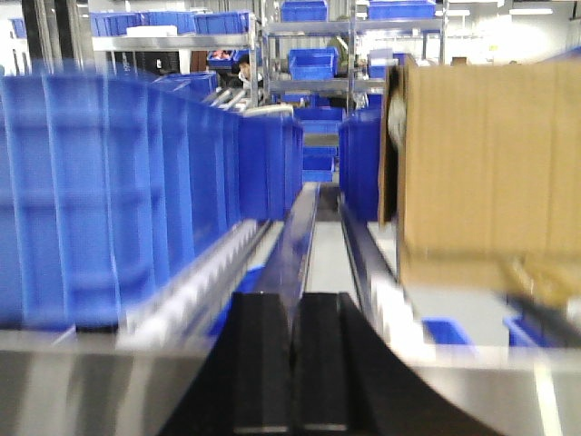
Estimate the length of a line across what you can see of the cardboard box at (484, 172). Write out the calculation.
Real size ≈ 18.1 cm
Edges: (481, 67), (489, 287)
Size in pixels = sqrt((489 - 481)^2 + (287 - 67)^2) = 220 px
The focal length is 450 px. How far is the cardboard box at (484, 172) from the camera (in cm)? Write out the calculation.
Distance from the camera = focal length * real size / size in pixels = 450 * 18.1 / 220 = 37.0 cm
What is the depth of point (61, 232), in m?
0.276
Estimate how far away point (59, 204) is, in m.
0.275
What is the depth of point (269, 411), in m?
0.074
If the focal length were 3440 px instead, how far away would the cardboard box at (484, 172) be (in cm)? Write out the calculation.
Distance from the camera = focal length * real size / size in pixels = 3440 * 18.1 / 220 = 283.0 cm
